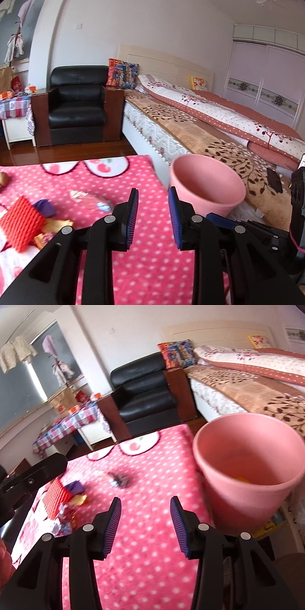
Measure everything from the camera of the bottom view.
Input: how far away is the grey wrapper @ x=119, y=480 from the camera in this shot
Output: about 11.2 inches
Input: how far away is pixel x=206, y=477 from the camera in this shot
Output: about 9.1 inches
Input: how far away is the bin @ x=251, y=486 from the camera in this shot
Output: about 5.6 inches
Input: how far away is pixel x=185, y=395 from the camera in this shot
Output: about 49.1 inches
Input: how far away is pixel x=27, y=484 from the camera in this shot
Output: about 3.0 inches
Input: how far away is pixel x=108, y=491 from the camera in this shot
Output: about 11.4 inches
